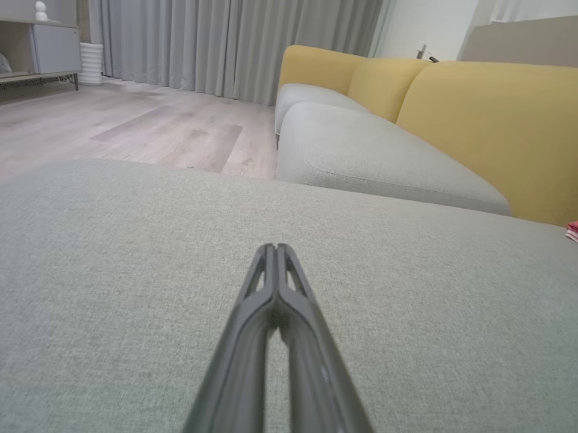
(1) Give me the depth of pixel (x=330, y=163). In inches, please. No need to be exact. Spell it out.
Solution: twenty-eight inches
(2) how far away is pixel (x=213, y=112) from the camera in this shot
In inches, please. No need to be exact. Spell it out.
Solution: one hundred two inches
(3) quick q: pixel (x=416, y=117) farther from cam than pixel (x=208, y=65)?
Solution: no
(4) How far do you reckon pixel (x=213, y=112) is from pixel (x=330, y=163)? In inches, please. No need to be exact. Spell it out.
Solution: eighty-seven inches
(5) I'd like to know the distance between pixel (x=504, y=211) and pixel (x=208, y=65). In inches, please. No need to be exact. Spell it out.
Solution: one hundred thirty-four inches
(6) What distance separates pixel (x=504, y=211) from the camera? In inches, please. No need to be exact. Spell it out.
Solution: twenty-nine inches
